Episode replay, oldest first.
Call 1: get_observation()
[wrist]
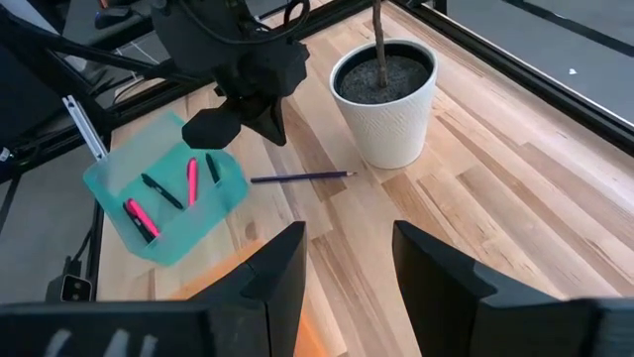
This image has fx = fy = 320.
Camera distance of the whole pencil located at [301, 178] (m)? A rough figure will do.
0.51 m
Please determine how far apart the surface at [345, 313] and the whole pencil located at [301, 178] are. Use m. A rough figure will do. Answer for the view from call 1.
0.22 m
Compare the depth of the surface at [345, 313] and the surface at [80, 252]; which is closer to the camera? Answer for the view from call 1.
the surface at [345, 313]
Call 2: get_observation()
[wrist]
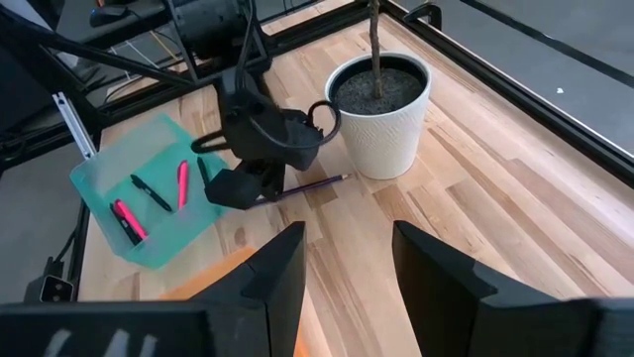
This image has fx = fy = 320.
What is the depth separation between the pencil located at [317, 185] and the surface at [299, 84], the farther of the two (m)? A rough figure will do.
0.18 m
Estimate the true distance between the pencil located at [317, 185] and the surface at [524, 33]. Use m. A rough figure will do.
2.28 m
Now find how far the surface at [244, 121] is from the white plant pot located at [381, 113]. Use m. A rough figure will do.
0.17 m
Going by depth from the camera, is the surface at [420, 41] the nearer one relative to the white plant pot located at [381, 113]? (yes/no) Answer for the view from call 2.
no
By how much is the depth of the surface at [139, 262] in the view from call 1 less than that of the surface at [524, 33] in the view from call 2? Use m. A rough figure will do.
1.58 m
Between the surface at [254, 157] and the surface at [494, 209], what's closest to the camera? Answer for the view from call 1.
the surface at [494, 209]
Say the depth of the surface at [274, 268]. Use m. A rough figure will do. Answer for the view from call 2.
0.07 m
